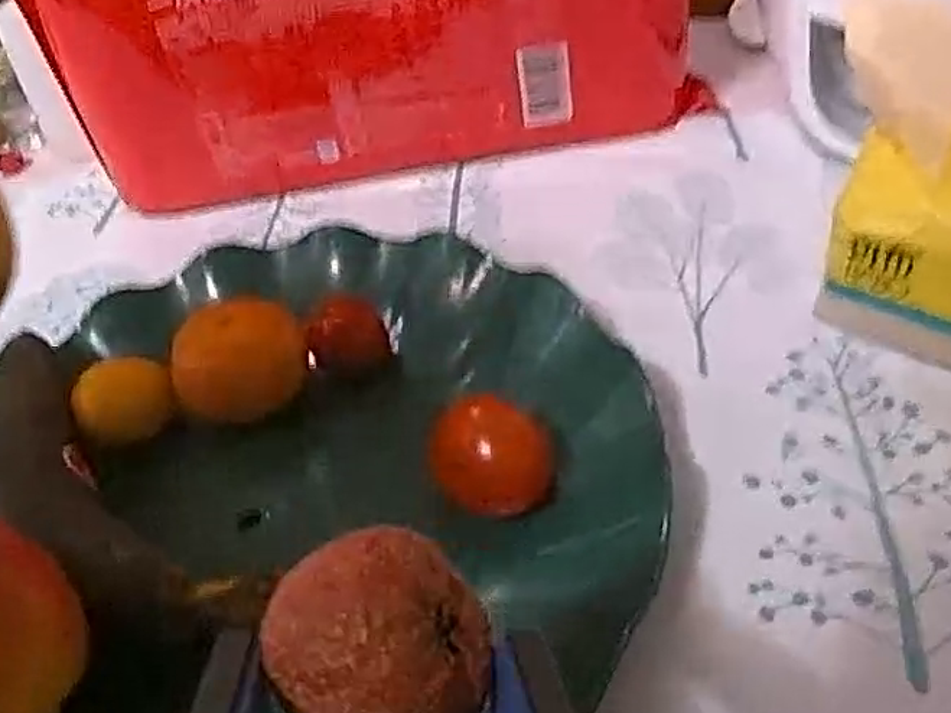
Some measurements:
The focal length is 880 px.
Q: Which way does the dark banana slide in the picture if it's pulled away from the rough brown round fruit at column 375, row 638, right or left?
A: left
Q: To slide the rough brown round fruit at column 375, row 638 toward the dark banana, which way should I push it, right or left, from the camera's view?
A: left
Q: If a cord tied at the lens exactly reached the rough brown round fruit at column 375, row 638, would it be too short for the dark banana?
A: yes
Q: Which side, left or right, should the arm veer to avoid clipping the small yellow fruit at column 124, row 396?
A: right
